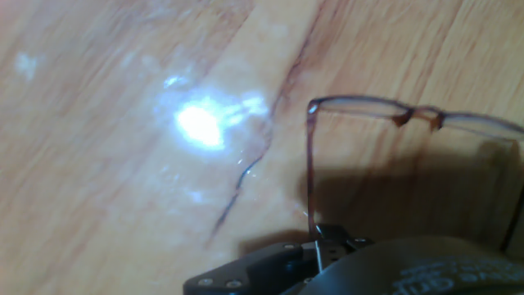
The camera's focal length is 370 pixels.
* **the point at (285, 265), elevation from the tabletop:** 9.5 centimeters.
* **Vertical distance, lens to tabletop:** 22.5 centimeters.
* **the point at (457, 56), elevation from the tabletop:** 0.0 centimeters.
